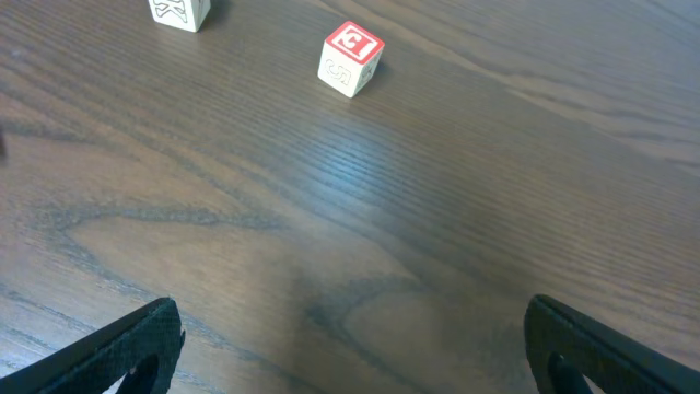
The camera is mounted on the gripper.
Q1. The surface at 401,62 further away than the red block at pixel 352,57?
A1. yep

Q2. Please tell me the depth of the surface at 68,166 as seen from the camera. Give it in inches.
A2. 7.1 in

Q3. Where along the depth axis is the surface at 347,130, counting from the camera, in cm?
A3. 23.0 cm

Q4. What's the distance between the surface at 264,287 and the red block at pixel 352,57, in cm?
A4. 14.4 cm

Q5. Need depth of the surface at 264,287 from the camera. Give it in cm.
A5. 17.7 cm

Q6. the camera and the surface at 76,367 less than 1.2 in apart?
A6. nope

